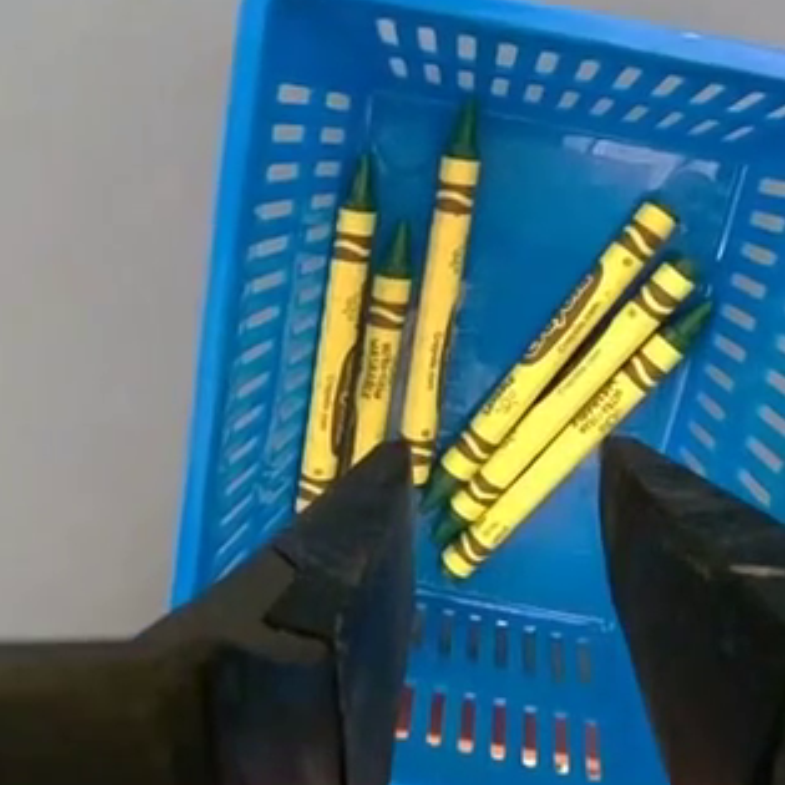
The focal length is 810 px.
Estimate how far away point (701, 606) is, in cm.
7.6
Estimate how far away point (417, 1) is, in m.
0.12
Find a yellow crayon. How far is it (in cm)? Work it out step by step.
Pixel: (649, 228)
Edges: (424, 509), (664, 209)
Size in pixels = √((664 − 424)² + (509 − 209)²) = 384 px
True size ≈ 9.0 cm
Depth = focal length × true size / size in pixels = 810 × 9.0 / 384 = 19.0 cm
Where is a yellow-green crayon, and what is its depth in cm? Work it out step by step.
Pixel: (649, 365)
Edges: (449, 571), (706, 307)
Size in pixels = √((706 − 449)² + (571 − 307)²) = 368 px
True size ≈ 8.9 cm
Depth = focal length × true size / size in pixels = 810 × 8.9 / 368 = 19.6 cm
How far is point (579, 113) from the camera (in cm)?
16.8
